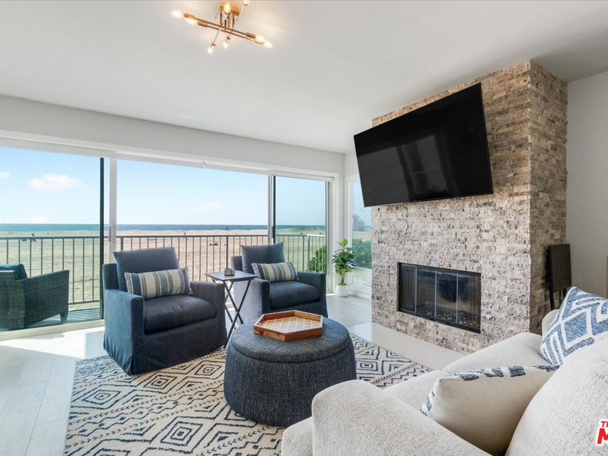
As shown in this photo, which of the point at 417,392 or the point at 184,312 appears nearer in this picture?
the point at 417,392

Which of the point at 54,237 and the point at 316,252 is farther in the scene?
the point at 316,252

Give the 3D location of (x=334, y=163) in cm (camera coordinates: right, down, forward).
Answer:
(50, -109, 543)

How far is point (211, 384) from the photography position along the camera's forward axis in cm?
225

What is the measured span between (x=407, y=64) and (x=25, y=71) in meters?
3.04

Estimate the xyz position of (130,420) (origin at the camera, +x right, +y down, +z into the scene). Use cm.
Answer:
(-98, 109, 184)

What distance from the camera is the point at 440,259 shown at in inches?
122

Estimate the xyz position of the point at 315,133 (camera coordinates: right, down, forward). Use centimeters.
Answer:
(16, -127, 438)

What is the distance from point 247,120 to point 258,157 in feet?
2.75

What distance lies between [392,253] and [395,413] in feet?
9.54

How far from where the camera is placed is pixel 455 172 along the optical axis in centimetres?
270

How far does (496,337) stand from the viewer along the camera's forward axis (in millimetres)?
2658

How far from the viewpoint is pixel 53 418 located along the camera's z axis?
1.86 metres

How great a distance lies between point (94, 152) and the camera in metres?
3.63

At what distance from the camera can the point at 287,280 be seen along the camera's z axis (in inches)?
150

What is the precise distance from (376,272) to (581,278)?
1843mm

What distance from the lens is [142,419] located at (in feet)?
6.05

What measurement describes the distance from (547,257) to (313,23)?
2470 millimetres

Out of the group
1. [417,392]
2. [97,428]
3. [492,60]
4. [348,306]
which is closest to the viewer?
[417,392]

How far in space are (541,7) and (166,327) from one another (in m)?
3.24

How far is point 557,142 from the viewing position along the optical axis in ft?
8.92

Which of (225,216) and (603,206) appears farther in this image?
(225,216)

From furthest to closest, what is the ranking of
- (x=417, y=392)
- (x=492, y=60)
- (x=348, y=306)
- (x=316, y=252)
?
(x=316, y=252)
(x=348, y=306)
(x=492, y=60)
(x=417, y=392)
